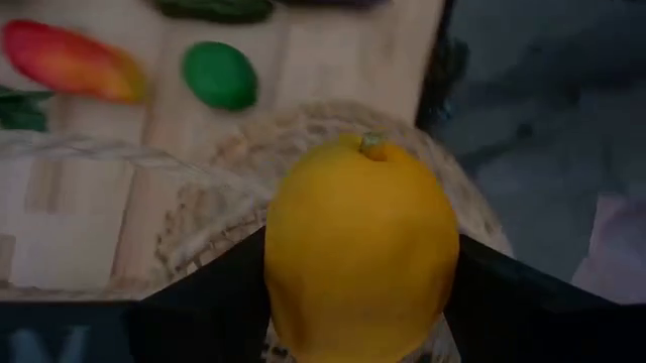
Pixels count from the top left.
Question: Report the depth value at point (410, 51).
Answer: about 45.8 cm

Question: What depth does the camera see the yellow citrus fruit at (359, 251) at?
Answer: about 7.6 cm

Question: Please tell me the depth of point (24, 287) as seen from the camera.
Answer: about 34.7 cm

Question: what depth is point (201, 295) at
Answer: about 6.0 cm

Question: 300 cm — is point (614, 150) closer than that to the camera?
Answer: yes

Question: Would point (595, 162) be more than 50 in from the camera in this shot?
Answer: yes

